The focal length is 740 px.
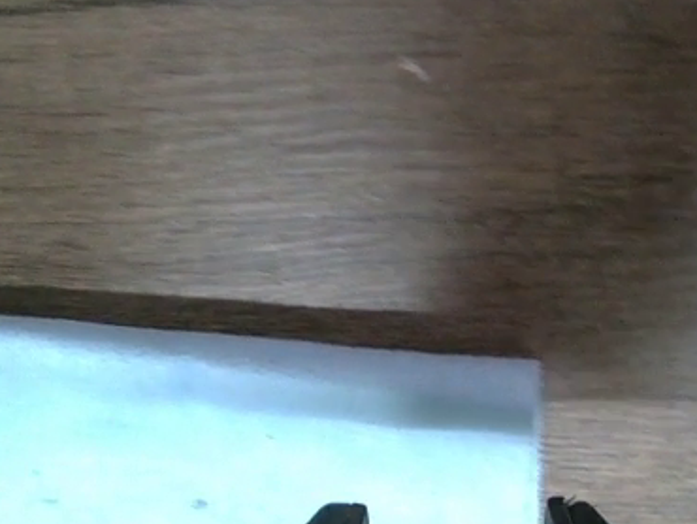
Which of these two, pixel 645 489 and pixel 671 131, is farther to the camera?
pixel 645 489

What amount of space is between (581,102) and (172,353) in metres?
0.075

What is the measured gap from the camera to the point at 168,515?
0.141m

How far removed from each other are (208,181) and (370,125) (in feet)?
0.088

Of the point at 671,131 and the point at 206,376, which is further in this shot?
the point at 206,376

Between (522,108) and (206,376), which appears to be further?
(206,376)

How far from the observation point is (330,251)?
4.44 inches

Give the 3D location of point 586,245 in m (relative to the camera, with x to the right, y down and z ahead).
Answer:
(0.034, -0.002, 0.102)

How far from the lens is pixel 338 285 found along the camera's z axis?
0.115 meters

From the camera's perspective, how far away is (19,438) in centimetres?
14.2

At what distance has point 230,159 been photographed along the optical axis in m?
0.111

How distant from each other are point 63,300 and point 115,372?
0.015m

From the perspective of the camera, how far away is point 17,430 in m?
0.142

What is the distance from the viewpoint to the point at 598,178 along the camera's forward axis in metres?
0.098

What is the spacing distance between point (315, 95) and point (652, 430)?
0.073 meters

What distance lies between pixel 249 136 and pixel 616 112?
0.052 meters

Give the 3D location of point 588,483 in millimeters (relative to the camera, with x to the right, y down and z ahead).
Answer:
(40, 37, 118)

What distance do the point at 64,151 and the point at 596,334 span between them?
0.085m

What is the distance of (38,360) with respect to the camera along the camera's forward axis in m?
0.132

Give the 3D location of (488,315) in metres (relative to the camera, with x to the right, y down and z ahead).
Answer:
(0.022, 0.008, 0.110)

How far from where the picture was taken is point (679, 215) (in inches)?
3.82
